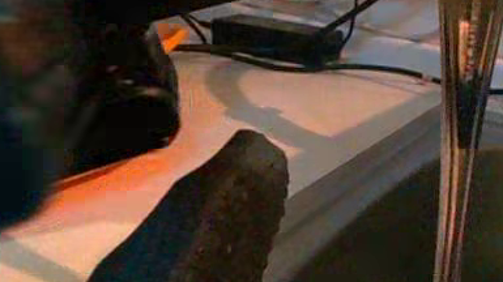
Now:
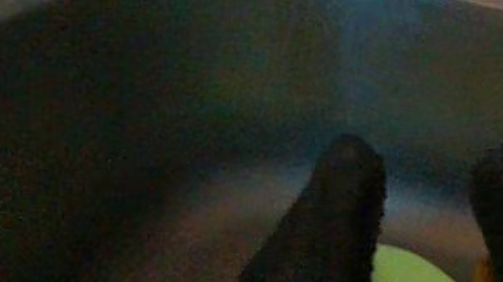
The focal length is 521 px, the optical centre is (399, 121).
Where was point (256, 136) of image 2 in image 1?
[492, 281]
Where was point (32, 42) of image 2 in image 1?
[390, 209]
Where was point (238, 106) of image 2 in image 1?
[482, 256]
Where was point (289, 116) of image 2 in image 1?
out of view
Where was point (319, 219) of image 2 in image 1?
on the gripper
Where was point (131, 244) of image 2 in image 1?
out of view
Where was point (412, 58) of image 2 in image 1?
out of view
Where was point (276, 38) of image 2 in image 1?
out of view
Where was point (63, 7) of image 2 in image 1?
[404, 185]
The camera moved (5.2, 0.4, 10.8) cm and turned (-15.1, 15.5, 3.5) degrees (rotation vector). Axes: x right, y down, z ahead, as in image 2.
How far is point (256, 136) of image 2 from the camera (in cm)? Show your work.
In image 1: (492, 281)
Lens distortion: small
Corrected for the turn = (492, 281) rotated by (15.1, -15.5, -3.5) degrees = (353, 136)
Disparity in x = 353 - 256 = 97 px
Pixels from centre = 353 - 399 = -46 px
Depth = (focal length * move right - pixels from centre * move ahead) / disparity = (521 * 5.2 - (-46) * 10.8) / 97 = (2709.2 - (-496.8)) / 97 = 3206 / 97 = 33.1 cm
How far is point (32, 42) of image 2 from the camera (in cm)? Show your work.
In image 1: (390, 209)
Lens distortion: small
Corrected for the turn = (390, 209) rotated by (15.1, -15.5, -3.5) degrees = (246, 76)
Disparity in x = 246 - 32 = 214 px
Pixels from centre = 246 - 399 = -153 px
Depth = (focal length * move right - pixels from centre * move ahead) / disparity = (521 * 5.2 - (-153) * 10.8) / 214 = (2709.2 - (-1652.4)) / 214 = 4361.6 / 214 = 20.4 cm
